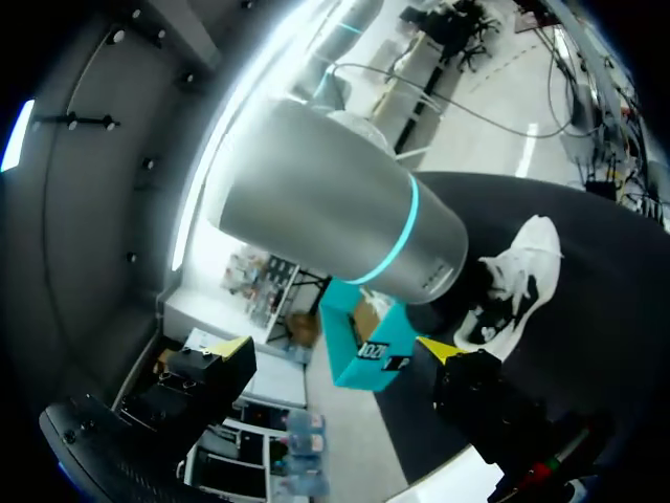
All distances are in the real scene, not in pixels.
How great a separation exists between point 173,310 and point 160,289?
0.480 m

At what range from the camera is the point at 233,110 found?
2188 mm

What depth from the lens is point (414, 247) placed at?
0.428 feet

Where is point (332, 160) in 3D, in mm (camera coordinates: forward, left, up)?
(103, 1, 48)

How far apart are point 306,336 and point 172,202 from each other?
2.869 meters

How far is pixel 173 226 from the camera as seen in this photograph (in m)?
2.463

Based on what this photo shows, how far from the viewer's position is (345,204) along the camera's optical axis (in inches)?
4.35

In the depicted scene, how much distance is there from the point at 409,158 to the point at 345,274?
3.048 metres

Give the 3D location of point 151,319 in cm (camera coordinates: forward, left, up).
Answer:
(261.5, 305.2, -102.6)

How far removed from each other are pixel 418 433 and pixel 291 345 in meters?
3.179

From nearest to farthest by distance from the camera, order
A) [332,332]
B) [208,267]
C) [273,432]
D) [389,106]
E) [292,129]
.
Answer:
[292,129]
[332,332]
[273,432]
[389,106]
[208,267]

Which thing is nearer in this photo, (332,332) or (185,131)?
(332,332)

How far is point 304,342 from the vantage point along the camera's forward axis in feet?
10.705

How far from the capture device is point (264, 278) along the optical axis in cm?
329.8

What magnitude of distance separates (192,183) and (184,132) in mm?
836

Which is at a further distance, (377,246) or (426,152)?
(426,152)

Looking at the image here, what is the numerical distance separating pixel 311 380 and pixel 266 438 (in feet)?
3.626

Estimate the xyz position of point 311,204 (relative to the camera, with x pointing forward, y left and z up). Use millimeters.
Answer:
(106, 12, 26)

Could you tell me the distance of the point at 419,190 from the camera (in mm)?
134

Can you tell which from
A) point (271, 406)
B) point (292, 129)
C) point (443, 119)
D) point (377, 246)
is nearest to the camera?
point (292, 129)

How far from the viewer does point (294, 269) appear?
116.96 inches

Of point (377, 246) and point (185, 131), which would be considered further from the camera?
point (185, 131)

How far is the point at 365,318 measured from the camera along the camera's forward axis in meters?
0.793
